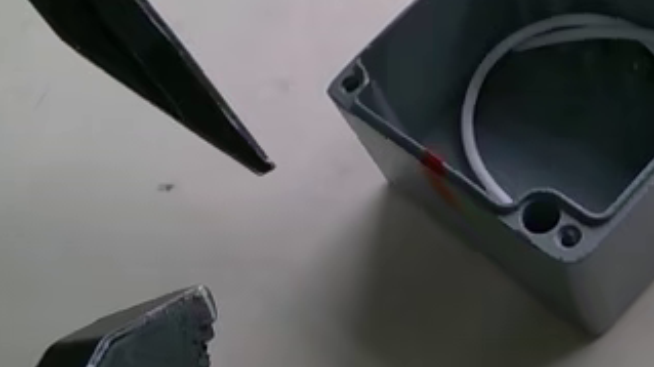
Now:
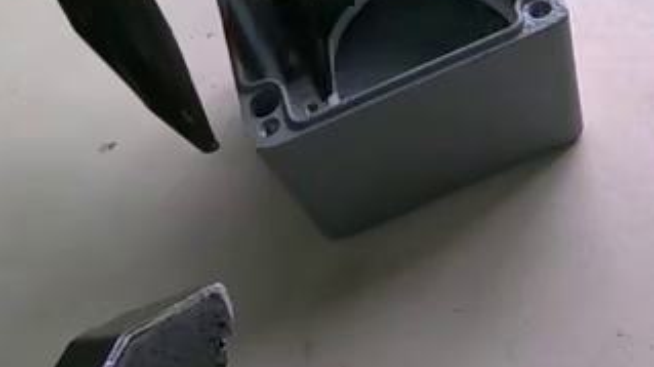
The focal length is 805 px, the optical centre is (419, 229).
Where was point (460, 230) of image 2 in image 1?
out of view
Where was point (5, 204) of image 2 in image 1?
[85, 252]
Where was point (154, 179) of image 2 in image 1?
[221, 263]
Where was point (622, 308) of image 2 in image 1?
out of view
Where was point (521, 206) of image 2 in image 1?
out of view
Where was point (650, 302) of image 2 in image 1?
out of view
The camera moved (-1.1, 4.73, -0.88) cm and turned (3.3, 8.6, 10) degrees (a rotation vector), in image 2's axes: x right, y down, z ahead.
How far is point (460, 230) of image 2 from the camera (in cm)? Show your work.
Same point in image 1: out of view, so can't triangulate
Depth by eye: about 19.4 cm
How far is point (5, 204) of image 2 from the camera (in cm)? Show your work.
Same point in image 1: (85, 252)
Lens distortion: small
Without the rotation = (85, 252) rotated by (-3.3, -8.6, -10) degrees = (-55, 376)
Parallax in y = 376 - 204 = 172 px
Pixels from centre = 376 - 229 = 147 px
Depth = (focal length * move down - pixels from centre * move ahead) / parallax = (805 * 4.73 - 147 * (-0.88)) / 172 = (3807.65 - (-129.36)) / 172 = 3937.01 / 172 = 22.9 cm
